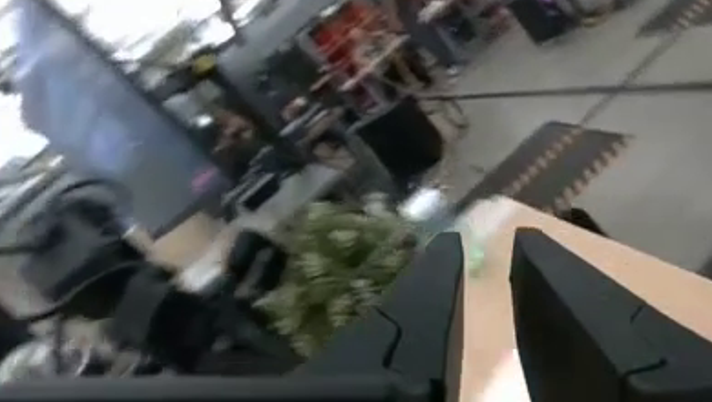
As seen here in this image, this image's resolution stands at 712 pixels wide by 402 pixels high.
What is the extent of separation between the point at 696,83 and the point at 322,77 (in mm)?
2559

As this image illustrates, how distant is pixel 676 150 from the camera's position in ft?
6.934

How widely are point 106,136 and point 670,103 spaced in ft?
7.441

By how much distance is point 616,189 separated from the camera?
2.217m

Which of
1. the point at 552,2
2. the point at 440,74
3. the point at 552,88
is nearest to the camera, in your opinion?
the point at 552,88

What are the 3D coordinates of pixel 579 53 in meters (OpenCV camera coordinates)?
(1.433, -0.940, 3.599)

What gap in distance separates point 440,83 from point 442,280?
15.500 ft

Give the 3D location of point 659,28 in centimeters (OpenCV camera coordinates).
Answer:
(169.3, -95.9, 305.6)

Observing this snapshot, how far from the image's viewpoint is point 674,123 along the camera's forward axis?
226.6cm

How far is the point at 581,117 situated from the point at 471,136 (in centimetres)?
105.3

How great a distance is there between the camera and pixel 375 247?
54.8 centimetres

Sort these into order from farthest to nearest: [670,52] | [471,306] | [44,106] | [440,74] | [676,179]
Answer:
[440,74] > [670,52] > [676,179] > [44,106] > [471,306]

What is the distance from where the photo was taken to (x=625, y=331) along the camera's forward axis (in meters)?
0.065

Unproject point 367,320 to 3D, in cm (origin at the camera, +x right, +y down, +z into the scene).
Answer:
(0.2, 1.4, 7.0)

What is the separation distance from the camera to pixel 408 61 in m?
4.535

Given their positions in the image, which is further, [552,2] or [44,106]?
[552,2]

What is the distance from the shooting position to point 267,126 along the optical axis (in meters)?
1.470

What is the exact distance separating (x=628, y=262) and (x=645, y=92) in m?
2.735

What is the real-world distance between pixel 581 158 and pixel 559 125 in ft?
1.601

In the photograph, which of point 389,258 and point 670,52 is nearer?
point 389,258

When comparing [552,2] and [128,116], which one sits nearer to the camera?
[128,116]

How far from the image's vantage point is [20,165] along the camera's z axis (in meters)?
3.623

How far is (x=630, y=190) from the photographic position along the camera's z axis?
2134 millimetres
